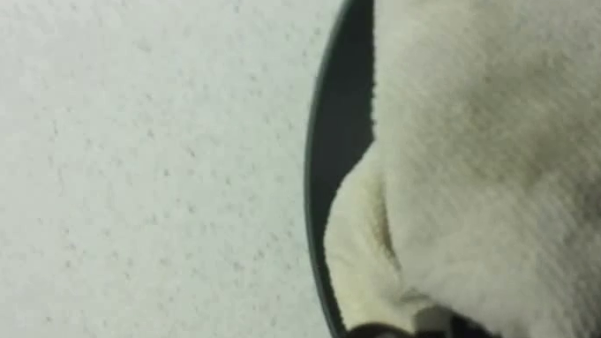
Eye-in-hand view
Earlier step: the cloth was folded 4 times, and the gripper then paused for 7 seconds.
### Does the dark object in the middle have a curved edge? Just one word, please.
Yes

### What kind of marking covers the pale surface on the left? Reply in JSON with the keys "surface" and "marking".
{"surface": "pale tabletop or counter", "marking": "small grey speckles"}

### Determine whether the cloth at (577, 96) is positioned farther from the camera than the spot at pixel (2, 95).
no

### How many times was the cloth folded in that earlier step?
4 times

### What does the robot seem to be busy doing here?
Handling a cloth on a dark, round-edged dish

